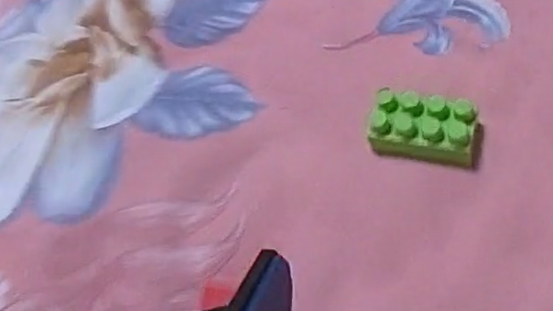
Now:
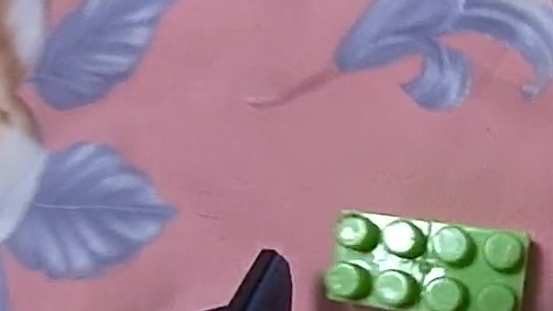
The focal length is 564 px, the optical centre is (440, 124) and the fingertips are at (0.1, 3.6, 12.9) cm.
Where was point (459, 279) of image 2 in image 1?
[439, 121]
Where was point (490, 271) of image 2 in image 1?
[456, 120]
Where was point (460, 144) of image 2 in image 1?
[444, 71]
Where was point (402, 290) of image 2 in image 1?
[408, 125]
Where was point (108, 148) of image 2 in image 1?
[220, 69]
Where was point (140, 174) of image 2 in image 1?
[242, 85]
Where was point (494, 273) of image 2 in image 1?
[458, 120]
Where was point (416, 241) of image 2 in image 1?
[417, 103]
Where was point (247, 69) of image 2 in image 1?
[322, 30]
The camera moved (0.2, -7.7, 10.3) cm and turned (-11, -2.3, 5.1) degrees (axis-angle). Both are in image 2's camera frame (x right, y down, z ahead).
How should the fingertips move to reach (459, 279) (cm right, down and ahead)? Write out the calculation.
Match in image 1: (439, 121)
Lens distortion: small
Without the rotation = (439, 121) rotated by (11, 2.3, -5.1) degrees = (457, 10)
Shift in y = 10 - 279 = -269 px
Pixels from centre = 10 - 124 = -114 px
Depth = (focal length * move down - pixels from centre * move ahead) / shift = (564 * (-7.7) - (-114) * 10.3) / (-269) = (-4342.8 - (-1174.2)) / (-269) = -3168.6 / (-269) = 11.8 cm
Right of the camera = (x - centre x) * depth / focal length = (459 - 440) * 11.8 / 564 = 0.4 cm
Down from the camera = (y - centre y) * depth / focal length = (279 - 124) * 11.8 / 564 = 3.2 cm
From the fingertips = (right, down, depth) - fingertips = (0.4, 3.2, 11.8) - (0.1, 3.6, 12.9) = (0.3, -0.4, -1.1) cm
Would the fingertips close on that exact spot? yes
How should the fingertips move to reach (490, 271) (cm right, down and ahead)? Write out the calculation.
Match in image 1: (456, 120)
Lens distortion: small
Without the rotation = (456, 120) rotated by (11, 2.3, -5.1) degrees = (474, 8)
Shift in y = 8 - 271 = -263 px
Pixels from centre = 8 - 124 = -116 px
Depth = (focal length * move down - pixels from centre * move ahead) / shift = (564 * (-7.7) - (-116) * 10.3) / (-263) = (-4342.8 - (-1194.8)) / (-263) = -3148 / (-263) = 12.0 cm
Right of the camera = (x - centre x) * depth / focal length = (490 - 440) * 12.0 / 564 = 1.1 cm
Down from the camera = (y - centre y) * depth / focal length = (271 - 124) * 12.0 / 564 = 3.1 cm
From the fingertips = (right, down, depth) - fingertips = (1.1, 3.1, 12.0) - (0.1, 3.6, 12.9) = (1.0, -0.5, -0.9) cm
Would the fingertips close on that exact spot? yes
